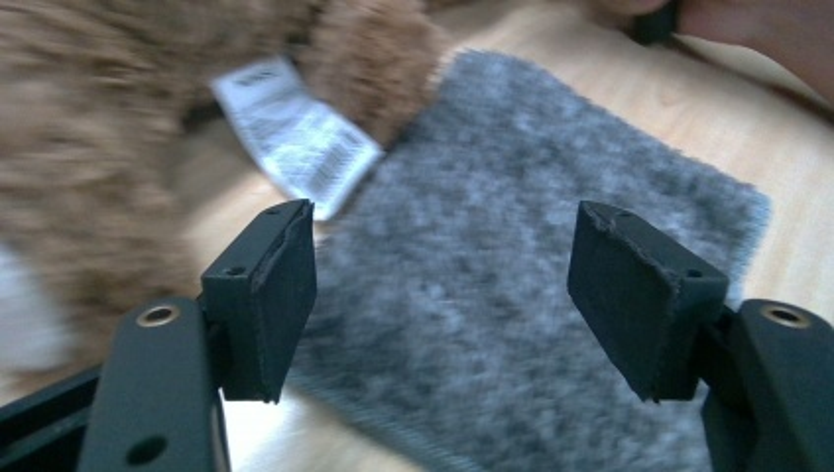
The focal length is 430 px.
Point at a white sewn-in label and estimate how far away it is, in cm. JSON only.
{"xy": [311, 150], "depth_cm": 17.2}
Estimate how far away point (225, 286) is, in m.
0.069
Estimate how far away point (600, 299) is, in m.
0.089
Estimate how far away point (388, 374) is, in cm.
13.6
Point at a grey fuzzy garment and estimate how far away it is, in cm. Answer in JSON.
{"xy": [449, 353], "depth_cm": 14.3}
